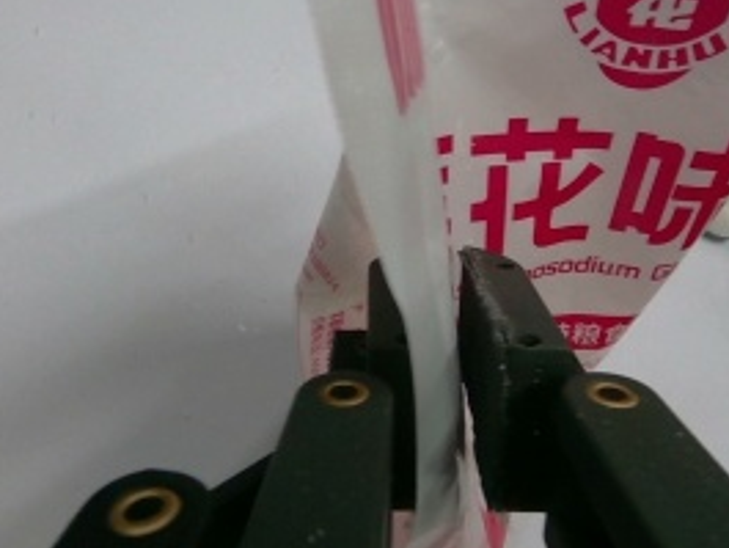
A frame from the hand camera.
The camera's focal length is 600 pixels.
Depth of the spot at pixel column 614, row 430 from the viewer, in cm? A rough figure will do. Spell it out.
six centimetres
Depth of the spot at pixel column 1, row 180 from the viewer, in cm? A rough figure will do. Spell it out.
twenty-two centimetres
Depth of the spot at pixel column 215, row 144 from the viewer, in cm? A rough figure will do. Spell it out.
twenty-six centimetres
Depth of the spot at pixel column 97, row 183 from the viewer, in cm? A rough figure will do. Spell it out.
twenty-three centimetres
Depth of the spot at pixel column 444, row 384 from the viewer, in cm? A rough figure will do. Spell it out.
nine centimetres
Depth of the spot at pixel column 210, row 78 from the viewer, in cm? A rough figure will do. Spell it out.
twenty-nine centimetres
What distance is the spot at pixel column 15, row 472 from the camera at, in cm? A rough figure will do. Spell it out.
seventeen centimetres
